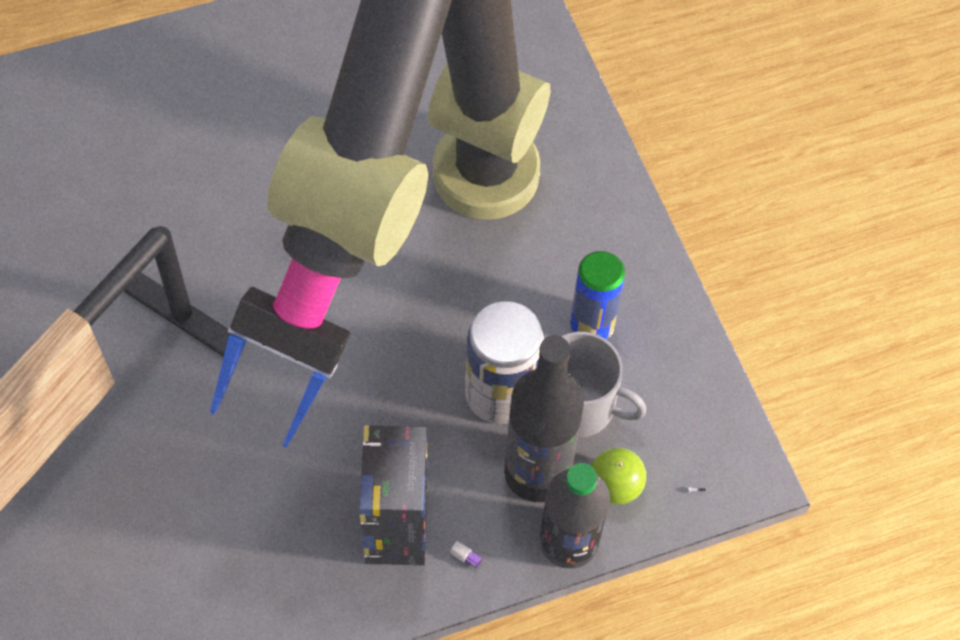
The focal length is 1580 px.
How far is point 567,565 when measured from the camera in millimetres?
1732

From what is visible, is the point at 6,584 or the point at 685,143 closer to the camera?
the point at 6,584

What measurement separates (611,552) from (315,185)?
0.597 meters

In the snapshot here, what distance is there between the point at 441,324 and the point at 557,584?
349mm

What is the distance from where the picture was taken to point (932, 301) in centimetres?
299.7

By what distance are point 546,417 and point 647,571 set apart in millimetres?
1193

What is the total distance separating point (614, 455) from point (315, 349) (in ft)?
1.372

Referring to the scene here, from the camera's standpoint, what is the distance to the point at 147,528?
5.745 ft

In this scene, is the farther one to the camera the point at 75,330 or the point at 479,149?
the point at 479,149

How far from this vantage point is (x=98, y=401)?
5.759ft

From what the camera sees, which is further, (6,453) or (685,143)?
(685,143)

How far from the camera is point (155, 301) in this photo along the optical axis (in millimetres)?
1876

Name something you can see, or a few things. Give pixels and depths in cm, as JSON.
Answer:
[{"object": "plug", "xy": [465, 554], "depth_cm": 173.1}, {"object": "box", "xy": [394, 494], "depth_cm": 160.4}]

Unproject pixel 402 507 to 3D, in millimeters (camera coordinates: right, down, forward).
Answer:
(-79, 190, 1597)

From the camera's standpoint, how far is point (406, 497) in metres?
1.603

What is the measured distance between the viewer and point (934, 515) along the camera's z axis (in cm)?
278.7

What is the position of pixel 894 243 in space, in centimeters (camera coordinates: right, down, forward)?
(80.4, -14.8, 305.8)

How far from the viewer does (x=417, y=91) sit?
1.402 m
